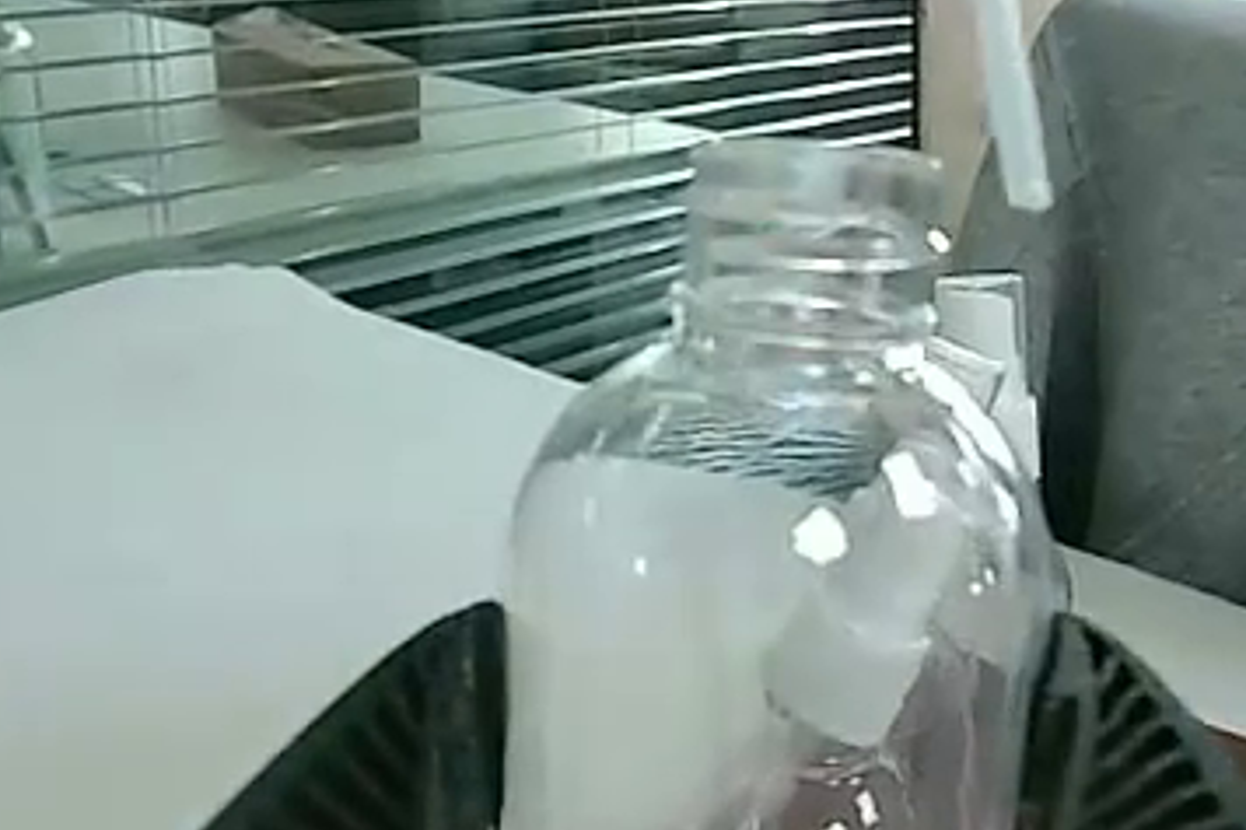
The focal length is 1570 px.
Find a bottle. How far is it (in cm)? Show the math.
Pixel: (778, 597)
Opposite edges: (508, 723), (1019, 737)
Size in the image = √((1019 - 508)² + (737 - 723)²) = 511 px
Real size ≈ 4.1 cm
Distance = focal length · real size / size in the image = 1570 · 4.1 / 511 = 12.6 cm
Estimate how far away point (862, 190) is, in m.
0.119
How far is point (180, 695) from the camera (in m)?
0.453
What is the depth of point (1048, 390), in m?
0.585
